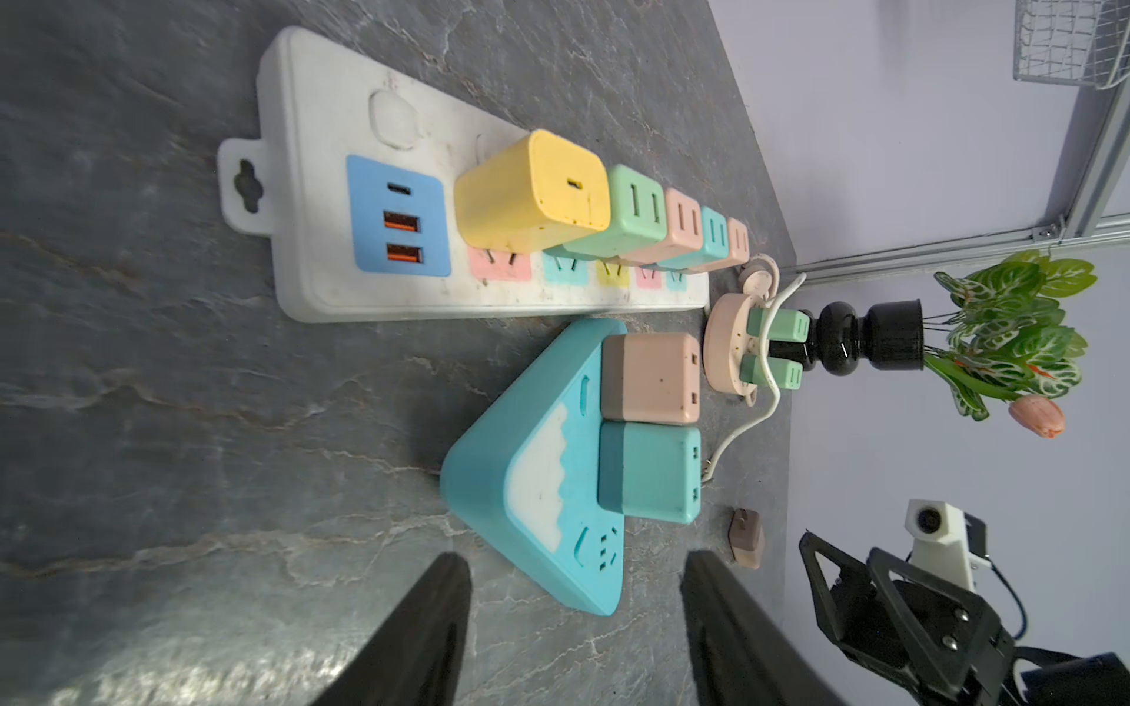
1. If y coordinates were measured upward from the bottom edge of the photo, which of the bare three-hole outlet or the pinkish-brown plug at pixel (651, 379) would have the smaller y?
(1) the bare three-hole outlet (2) the pinkish-brown plug
(1)
2. Ignoring the half of the frame that the long white power strip is in, which half remains to look at, left or right?
(1) left (2) right
(2)
3. Looking from the bottom of the picture upward, is the bare three-hole outlet seen earlier than the long white power strip?
(1) yes (2) no
(1)
4. Suppose the image is mirrored top-to-bottom; is the long white power strip then positioned lower in it than the teal plug at pixel (651, 473)?
(1) no (2) yes
(2)
5. If the photo were cut along a vertical line running between the bare three-hole outlet and the long white power strip, which piece would hold the long white power strip, the right or left one?
(1) left (2) right
(1)
